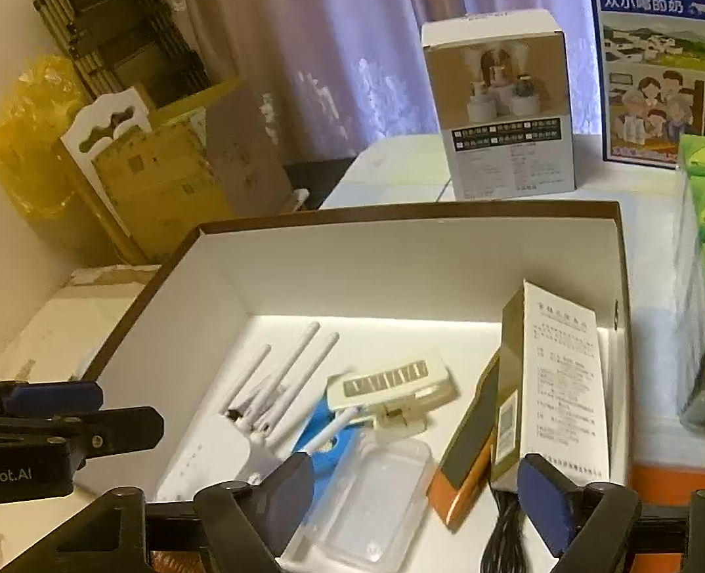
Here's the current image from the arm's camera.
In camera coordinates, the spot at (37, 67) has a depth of 1172 mm.
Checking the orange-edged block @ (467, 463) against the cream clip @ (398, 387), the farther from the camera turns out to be the cream clip.
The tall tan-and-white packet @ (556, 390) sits 260 mm from the camera.
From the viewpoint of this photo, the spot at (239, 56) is 1637 mm away.
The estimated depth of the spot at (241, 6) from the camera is 1488 mm.
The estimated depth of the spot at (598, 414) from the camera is 255 mm.
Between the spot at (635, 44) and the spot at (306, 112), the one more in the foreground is the spot at (635, 44).
